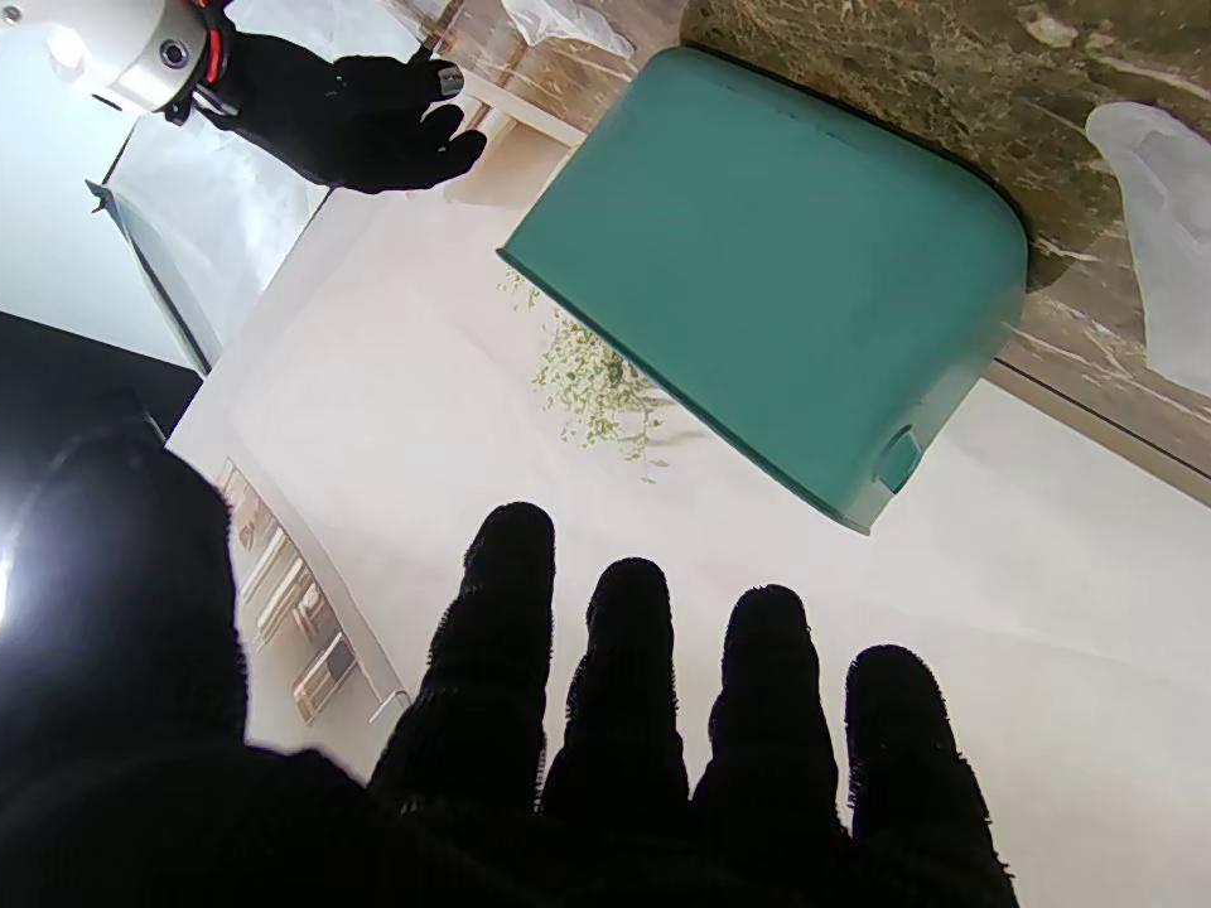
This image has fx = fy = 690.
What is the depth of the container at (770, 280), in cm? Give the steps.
Physical size: about 14.8 cm
Edge pixels: (676, 399), (886, 123)
Size in the image = sqrt((886 - 676)^2 + (399 - 123)^2) = 347 px
Depth = focal length * physical size / size in the image = 690 * 14.8 / 347 = 29.4 cm
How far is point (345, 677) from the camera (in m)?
0.865
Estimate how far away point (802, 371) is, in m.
0.292
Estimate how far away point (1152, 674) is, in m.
0.461
